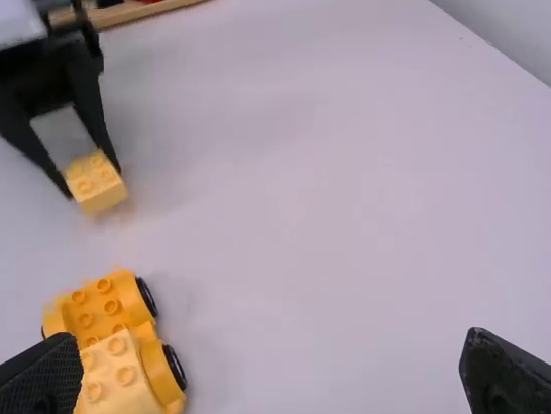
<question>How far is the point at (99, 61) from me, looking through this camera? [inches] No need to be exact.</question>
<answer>11 in</answer>
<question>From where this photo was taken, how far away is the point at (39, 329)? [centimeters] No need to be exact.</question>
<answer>25 cm</answer>
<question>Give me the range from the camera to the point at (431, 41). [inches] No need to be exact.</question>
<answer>16 in</answer>
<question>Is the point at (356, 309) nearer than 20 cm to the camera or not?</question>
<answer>no</answer>
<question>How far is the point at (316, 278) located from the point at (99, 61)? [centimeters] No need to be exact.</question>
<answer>21 cm</answer>
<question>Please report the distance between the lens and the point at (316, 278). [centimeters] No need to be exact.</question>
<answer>27 cm</answer>
